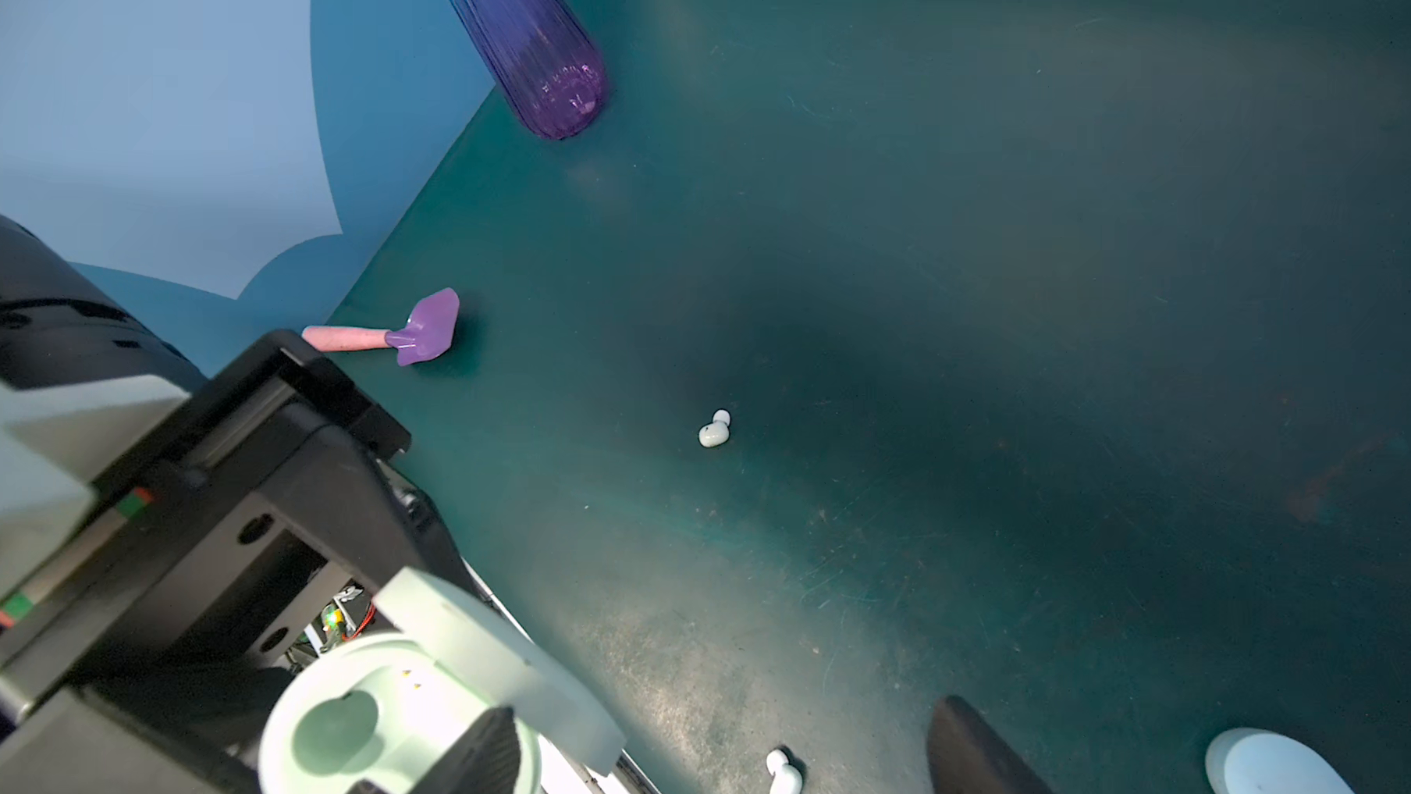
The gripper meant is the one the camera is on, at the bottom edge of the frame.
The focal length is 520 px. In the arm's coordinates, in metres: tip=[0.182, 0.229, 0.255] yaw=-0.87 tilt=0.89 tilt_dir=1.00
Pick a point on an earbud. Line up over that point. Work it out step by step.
Earbud: pixel (788, 778)
Going straight down, the gripper lands at: (854, 684)
Error right in the picture ≈ -0.039 m
Error up in the picture ≈ -0.047 m
Picture right, in the arm's axes = (cos(yaw), sin(yaw)) = (cos(-0.87), sin(-0.87)) = (0.645, -0.764)
Picture up, in the arm's axes = (-sin(yaw), cos(yaw)) = (0.764, 0.645)
Move = error right * picture right + error up * picture up = -0.039 * (0.645, -0.764) + (-0.047) * (0.764, 0.645) = (-0.061, -0.001) m
Goal = tip + move = (0.182, 0.229) + (-0.061, -0.001) = (0.121, 0.228) m
Length of the move = sqrt((-0.061)^2 + (-0.001)^2) = 0.061 m
Lined up already (within 0.02 m)? 0.061 >= 0.02, so no
